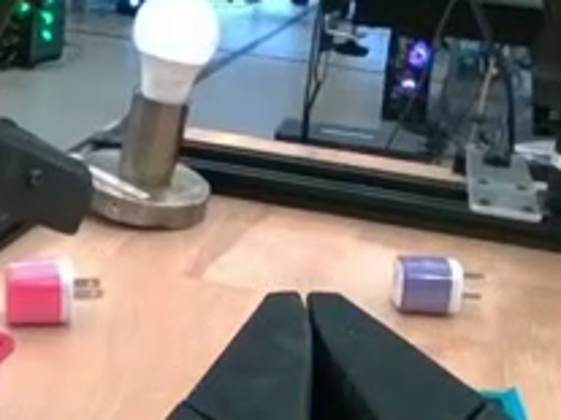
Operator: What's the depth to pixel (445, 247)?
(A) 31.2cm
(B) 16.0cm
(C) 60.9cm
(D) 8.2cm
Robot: C
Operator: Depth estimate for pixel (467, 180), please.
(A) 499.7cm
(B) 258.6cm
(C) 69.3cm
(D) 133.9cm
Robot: C
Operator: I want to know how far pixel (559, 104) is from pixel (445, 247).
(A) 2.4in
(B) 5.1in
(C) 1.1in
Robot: B
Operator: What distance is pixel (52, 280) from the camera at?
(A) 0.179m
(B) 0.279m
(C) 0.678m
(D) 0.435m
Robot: D
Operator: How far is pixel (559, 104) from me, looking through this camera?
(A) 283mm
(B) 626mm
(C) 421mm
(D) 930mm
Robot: B
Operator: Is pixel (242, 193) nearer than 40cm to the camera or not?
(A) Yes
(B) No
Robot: B
